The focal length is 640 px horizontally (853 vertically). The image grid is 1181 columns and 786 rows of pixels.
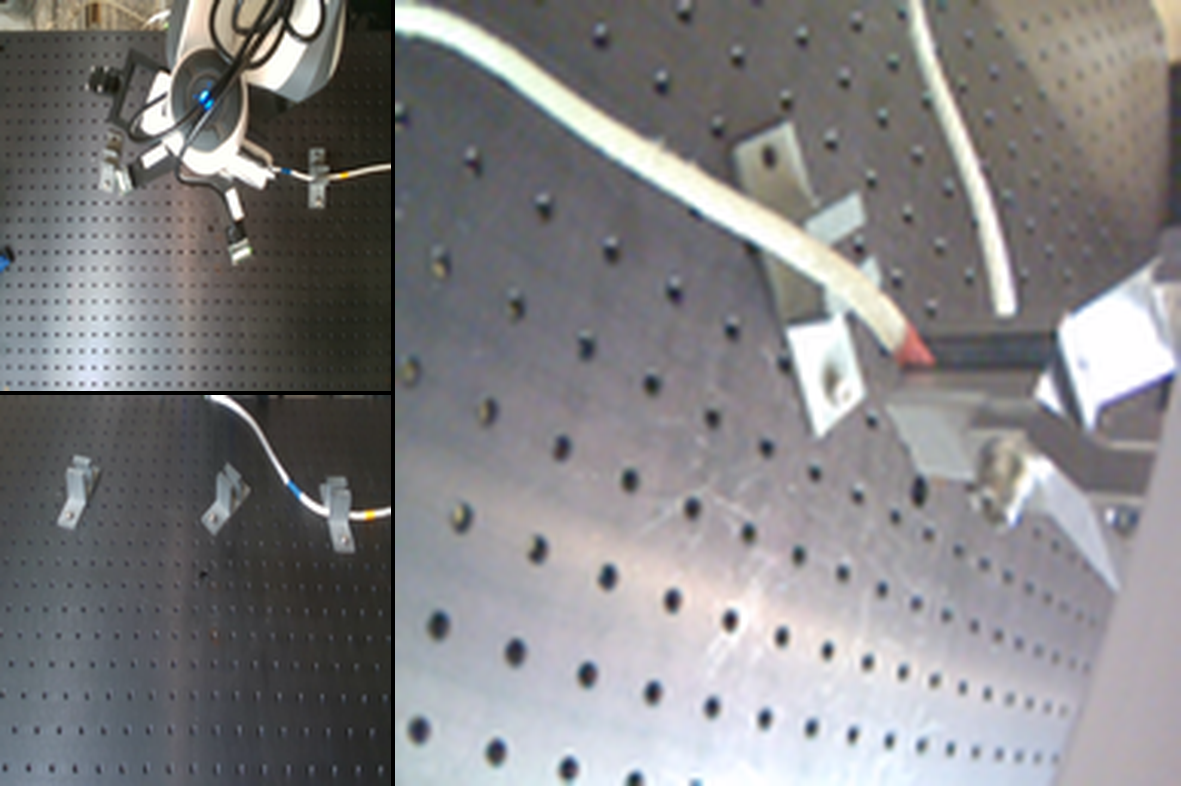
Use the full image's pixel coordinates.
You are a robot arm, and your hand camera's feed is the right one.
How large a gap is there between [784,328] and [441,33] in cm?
13.9

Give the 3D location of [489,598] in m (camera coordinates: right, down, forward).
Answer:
(-0.085, 0.045, 0.172)

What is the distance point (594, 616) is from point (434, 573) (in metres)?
0.051

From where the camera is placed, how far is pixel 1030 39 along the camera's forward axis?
14.32 inches

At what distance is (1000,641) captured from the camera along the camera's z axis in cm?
32.7

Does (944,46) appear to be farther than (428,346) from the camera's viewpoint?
Yes

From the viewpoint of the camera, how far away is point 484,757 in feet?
0.549

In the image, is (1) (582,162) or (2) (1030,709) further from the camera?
(2) (1030,709)

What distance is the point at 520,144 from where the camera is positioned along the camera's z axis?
0.180 m

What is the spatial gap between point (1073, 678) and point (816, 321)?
286 millimetres

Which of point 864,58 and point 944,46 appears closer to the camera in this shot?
point 864,58

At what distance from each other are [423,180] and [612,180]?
6.1 centimetres

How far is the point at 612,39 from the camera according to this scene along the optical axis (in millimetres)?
198

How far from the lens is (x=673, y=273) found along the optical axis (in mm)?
211

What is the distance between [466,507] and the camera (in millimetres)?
173

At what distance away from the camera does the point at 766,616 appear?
231 millimetres

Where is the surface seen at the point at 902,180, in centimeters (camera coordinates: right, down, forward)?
(5.4, -7.1, 28.2)

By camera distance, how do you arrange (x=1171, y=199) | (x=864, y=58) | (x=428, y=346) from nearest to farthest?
1. (x=428, y=346)
2. (x=864, y=58)
3. (x=1171, y=199)

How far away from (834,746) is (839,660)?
28 mm

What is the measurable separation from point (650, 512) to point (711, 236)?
7.4cm

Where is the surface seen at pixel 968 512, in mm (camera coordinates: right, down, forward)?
(92, 45, 307)

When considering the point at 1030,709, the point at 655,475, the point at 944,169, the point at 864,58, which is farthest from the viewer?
the point at 1030,709

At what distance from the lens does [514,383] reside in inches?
7.01
